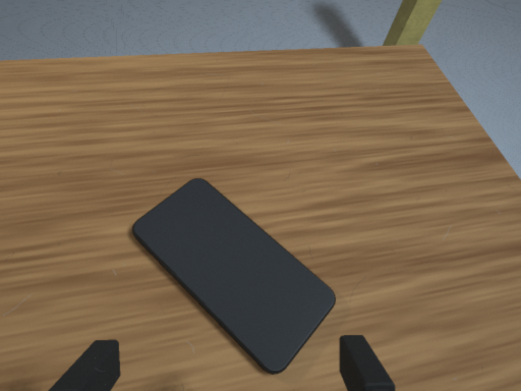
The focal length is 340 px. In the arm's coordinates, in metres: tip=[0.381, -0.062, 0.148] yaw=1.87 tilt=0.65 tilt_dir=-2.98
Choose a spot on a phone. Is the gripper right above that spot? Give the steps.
Phone: at (236, 273)
Going straight down, the gripper lands at: (224, 380)
Offset right in the image ≈ 0.006 m
Offset up in the image ≈ 0.065 m
Image right, in the arm's axes = (cos(yaw), sin(yaw)) = (cos(1.87), sin(1.87)) = (-0.295, 0.956)
Image up, in the arm's axes = (-sin(yaw), cos(yaw)) = (-0.956, -0.295)
Move = offset right × image right + offset up × image up = 0.006 × (-0.295, 0.956) + 0.065 × (-0.956, -0.295) = (-0.064, -0.013) m
Target = tip + move = (0.381, -0.062) + (-0.064, -0.013) = (0.317, -0.075) m
Distance to move = √((-0.064)² + (-0.013)²) = 0.065 m
Lined up (within 0.02 m)? 0.065 ≥ 0.02, so no
